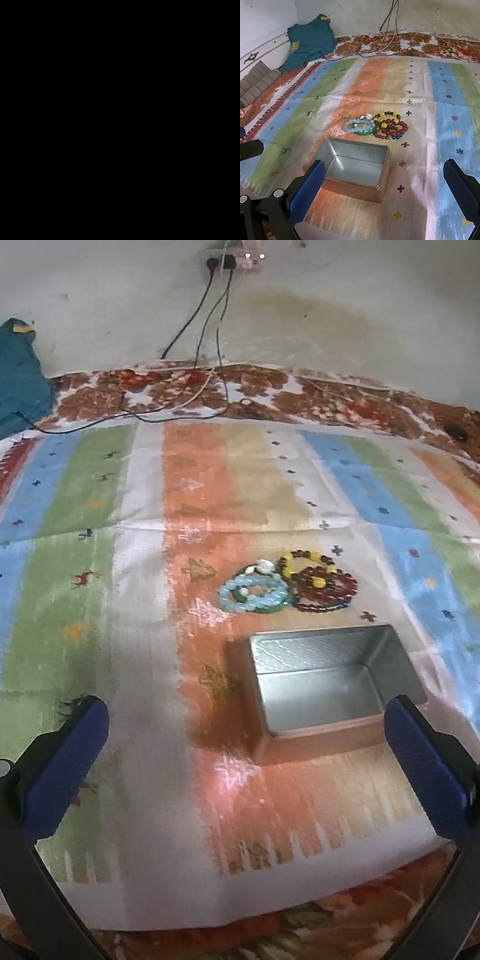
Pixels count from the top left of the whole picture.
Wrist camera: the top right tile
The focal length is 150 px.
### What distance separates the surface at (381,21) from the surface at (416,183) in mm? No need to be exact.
1114

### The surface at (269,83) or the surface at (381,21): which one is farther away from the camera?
surface at (381,21)

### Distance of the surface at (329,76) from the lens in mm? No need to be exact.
694

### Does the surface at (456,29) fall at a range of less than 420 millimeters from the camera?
No

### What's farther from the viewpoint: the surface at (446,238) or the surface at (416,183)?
surface at (416,183)

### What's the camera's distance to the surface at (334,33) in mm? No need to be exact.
1140

